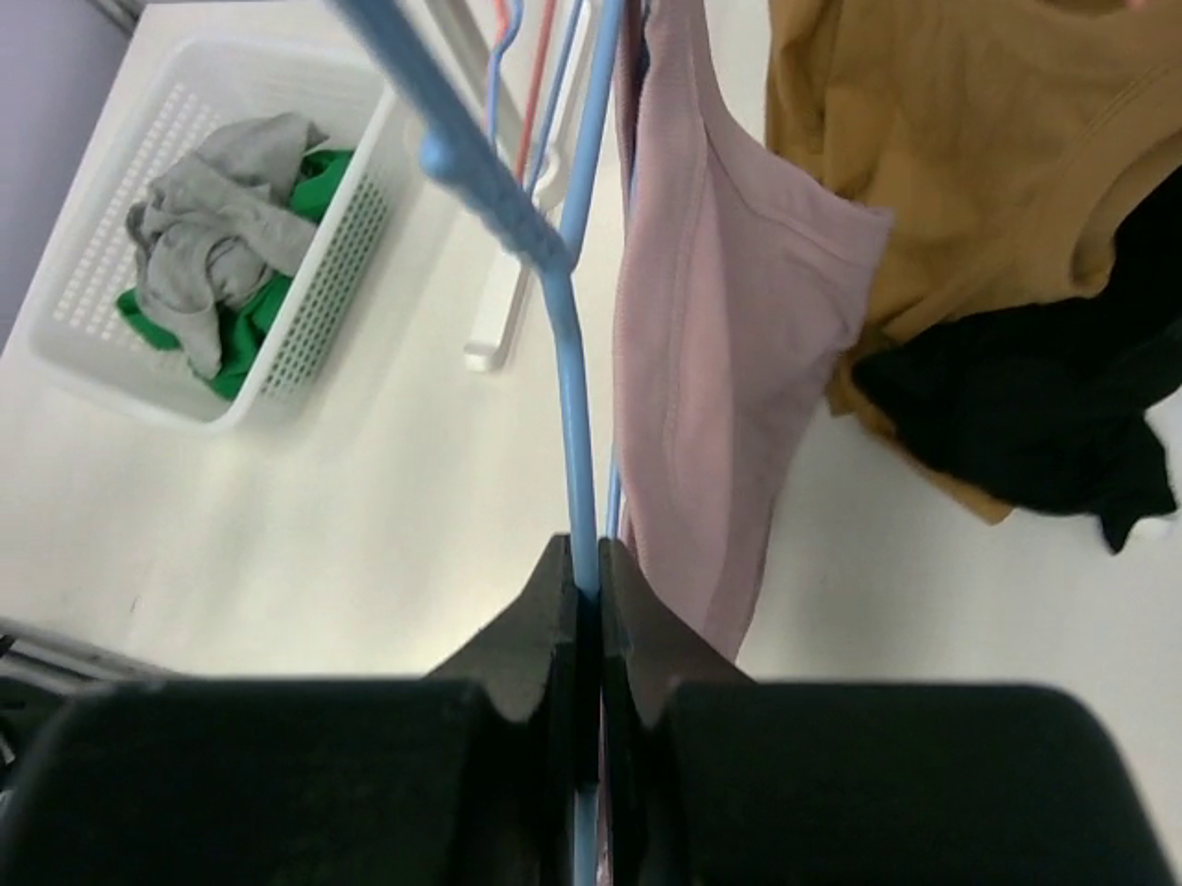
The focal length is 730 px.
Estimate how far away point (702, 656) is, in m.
0.084
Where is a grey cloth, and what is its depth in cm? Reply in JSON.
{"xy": [211, 231], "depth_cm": 57.3}
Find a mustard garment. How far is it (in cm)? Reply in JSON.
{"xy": [1011, 124], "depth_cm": 34.1}
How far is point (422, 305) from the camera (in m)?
0.650
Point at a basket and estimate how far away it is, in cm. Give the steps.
Pixel: (218, 82)
Endpoints: (135, 416), (312, 49)
Size in pixels = √((312 - 135)² + (416 - 49)²) = 407 px
Real size ≈ 34.6 cm
Distance from the camera = focal length × real size / size in pixels = 730 × 34.6 / 407 = 62.1 cm
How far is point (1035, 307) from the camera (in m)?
0.421
